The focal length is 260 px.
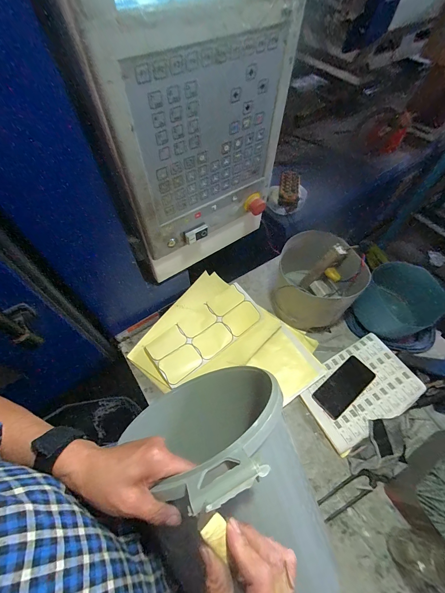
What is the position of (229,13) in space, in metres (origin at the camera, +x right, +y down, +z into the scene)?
(0.010, -0.386, 0.359)

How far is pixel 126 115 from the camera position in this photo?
1.110 ft

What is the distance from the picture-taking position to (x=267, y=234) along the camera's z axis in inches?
43.33

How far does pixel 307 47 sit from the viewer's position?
1378 millimetres

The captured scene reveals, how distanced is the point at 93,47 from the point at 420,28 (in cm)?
212.7

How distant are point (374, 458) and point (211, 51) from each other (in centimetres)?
83.4

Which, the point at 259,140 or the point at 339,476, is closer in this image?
the point at 259,140

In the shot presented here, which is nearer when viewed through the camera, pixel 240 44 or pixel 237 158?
pixel 240 44

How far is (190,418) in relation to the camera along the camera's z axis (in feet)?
1.47

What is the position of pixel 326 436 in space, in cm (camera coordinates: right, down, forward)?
(25.7, 34.5, 64.9)

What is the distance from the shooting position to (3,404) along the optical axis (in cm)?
28.8

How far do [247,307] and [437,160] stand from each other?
159.3 cm

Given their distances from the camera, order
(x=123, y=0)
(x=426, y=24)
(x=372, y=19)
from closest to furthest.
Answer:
(x=123, y=0) < (x=372, y=19) < (x=426, y=24)

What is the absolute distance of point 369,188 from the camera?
1404 millimetres

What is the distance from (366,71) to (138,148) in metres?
1.96

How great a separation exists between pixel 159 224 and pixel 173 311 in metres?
0.33

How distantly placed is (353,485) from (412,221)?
1912 millimetres

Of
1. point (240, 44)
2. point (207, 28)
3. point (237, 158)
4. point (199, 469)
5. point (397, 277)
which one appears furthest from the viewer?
point (397, 277)

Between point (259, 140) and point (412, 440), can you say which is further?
point (412, 440)

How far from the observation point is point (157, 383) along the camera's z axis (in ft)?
2.33

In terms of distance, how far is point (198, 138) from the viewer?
17.62 inches

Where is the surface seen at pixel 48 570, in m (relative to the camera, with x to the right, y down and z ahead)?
(-0.118, 0.186, 0.179)

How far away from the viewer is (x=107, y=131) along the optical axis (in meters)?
0.30
